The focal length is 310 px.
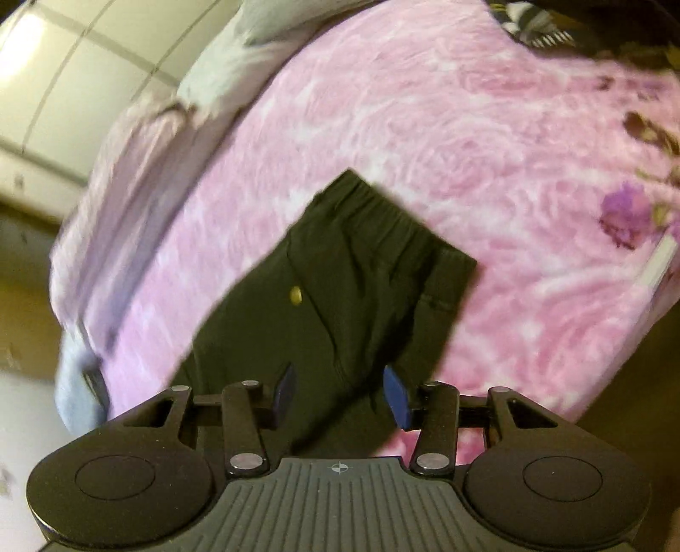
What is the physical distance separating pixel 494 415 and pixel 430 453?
0.090ft

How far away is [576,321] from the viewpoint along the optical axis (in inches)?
6.60

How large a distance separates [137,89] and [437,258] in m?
2.160

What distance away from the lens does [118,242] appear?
2.159 ft

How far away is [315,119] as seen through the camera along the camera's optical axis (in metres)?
0.427

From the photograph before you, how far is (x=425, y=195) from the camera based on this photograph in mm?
271

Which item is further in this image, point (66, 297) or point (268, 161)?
point (66, 297)

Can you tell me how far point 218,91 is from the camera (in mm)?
572

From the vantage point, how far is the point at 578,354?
16.2 centimetres

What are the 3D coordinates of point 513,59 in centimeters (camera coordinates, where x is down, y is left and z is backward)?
(-26.0, -19.5, -24.1)

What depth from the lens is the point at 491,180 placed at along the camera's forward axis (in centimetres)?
23.2

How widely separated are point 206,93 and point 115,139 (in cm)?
23.2

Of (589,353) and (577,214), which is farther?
(577,214)

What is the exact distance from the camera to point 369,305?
246 millimetres

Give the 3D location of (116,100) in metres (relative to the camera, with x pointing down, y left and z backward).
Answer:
(-1.211, 1.386, -1.346)

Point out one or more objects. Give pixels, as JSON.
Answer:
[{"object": "pants", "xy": [352, 276]}]

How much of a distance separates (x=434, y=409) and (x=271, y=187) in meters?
0.424
